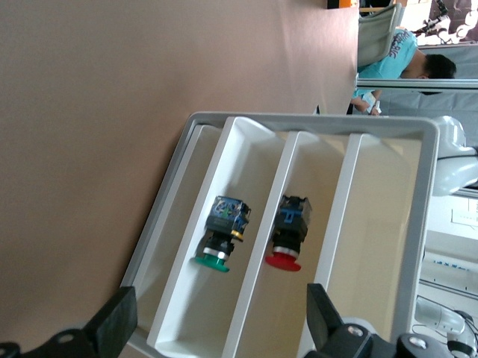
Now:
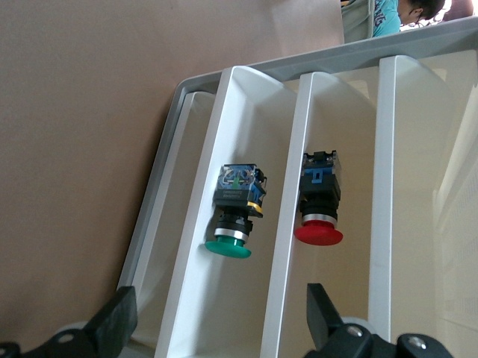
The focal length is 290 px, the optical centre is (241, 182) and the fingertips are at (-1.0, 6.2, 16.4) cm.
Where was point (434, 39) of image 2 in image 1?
[393, 127]
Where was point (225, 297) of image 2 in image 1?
[205, 300]
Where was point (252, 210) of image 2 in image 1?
[234, 237]
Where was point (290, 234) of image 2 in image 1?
[260, 261]
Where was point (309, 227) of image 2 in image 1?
[276, 257]
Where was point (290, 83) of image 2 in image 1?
[282, 133]
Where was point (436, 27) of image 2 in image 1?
[395, 119]
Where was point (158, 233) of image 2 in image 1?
[161, 238]
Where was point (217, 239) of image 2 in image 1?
[204, 256]
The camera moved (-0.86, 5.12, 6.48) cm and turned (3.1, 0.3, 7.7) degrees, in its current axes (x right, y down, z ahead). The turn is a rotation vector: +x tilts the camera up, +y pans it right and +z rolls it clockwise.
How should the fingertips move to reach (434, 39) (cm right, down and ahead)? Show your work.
Match in image 1: (393, 127)
Lens distortion: small
Without the rotation = (393, 127) rotated by (-3.1, -0.3, -7.7) degrees = (382, 124)
Disparity in y = 124 - 39 = 85 px
Pixels from centre = 124 - 182 = -58 px
Depth = (focal length * move down - pixels from centre * move ahead) / disparity = (290 * 5.12 - (-58) * 6.48) / 85 = (1484.8 - (-375.84)) / 85 = 1860.64 / 85 = 21.9 cm
Right of the camera ≈ 14.7 cm
Down from the camera ≈ -10.9 cm
From the fingertips = (right, down, depth) - fingertips = (14.7, -10.9, 21.9) - (-1.0, 6.2, 16.4) = (15.7, -17.1, 5.5) cm
Between the fingers? no
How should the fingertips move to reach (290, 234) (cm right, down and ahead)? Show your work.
Match in image 1: (260, 261)
Lens distortion: small
Without the rotation = (260, 261) rotated by (-3.1, -0.3, -7.7) degrees = (270, 275)
Disparity in y = 275 - 234 = 41 px
Pixels from centre = 275 - 182 = 93 px
Depth = (focal length * move down - pixels from centre * move ahead) / disparity = (290 * 5.12 - 93 * 6.48) / 41 = (1484.8 - 602.64) / 41 = 882.16 / 41 = 21.5 cm
Right of the camera = (x - centre x) * depth / focal length = (290 - 241) * 21.5 / 290 = 3.6 cm
Down from the camera = (y - centre y) * depth / focal length = (234 - 182) * 21.5 / 290 = 3.9 cm
From the fingertips = (right, down, depth) - fingertips = (3.6, 3.9, 21.5) - (-1.0, 6.2, 16.4) = (4.6, -2.3, 5.1) cm
Between the fingers? no
